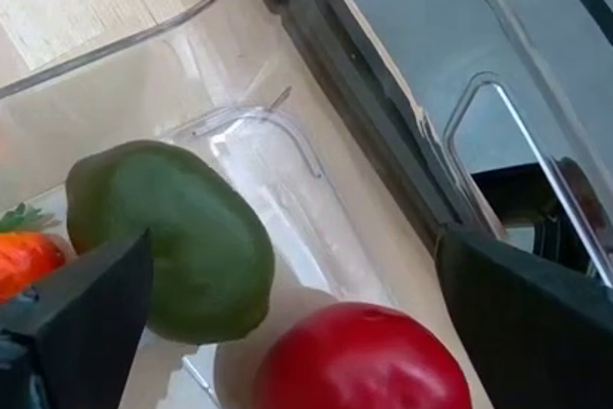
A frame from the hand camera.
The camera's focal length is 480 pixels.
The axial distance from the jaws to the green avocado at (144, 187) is 27 millimeters.
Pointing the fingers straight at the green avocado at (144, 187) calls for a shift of 37 millimeters left and 6 millimeters up.
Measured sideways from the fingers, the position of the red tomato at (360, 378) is 20 millimeters right.
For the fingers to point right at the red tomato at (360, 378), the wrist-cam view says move down.
